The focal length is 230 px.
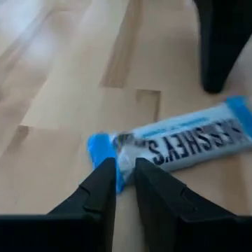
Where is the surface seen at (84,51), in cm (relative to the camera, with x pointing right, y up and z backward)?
(-3.6, 6.5, -19.6)

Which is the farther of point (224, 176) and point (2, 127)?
point (2, 127)

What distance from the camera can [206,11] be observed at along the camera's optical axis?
0.152 m

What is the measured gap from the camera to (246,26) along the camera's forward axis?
15.8cm

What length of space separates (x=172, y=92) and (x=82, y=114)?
0.206ft

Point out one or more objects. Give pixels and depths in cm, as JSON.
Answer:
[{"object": "blue-and-white packet", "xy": [187, 143], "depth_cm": 11.8}]

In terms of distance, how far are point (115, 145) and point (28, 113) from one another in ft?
0.227

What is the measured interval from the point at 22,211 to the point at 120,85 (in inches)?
4.05

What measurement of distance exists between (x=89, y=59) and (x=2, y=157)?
104mm

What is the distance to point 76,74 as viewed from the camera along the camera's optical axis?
0.572 ft

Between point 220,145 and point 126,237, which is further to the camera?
point 220,145

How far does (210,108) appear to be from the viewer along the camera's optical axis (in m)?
0.135

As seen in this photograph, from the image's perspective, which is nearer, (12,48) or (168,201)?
(168,201)

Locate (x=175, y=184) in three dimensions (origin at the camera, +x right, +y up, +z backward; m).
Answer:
(0.016, -0.020, -0.078)

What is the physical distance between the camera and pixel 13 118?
14.5 cm

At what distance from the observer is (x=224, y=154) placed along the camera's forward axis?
0.122m

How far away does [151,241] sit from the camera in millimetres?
83

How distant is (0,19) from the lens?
0.245 meters
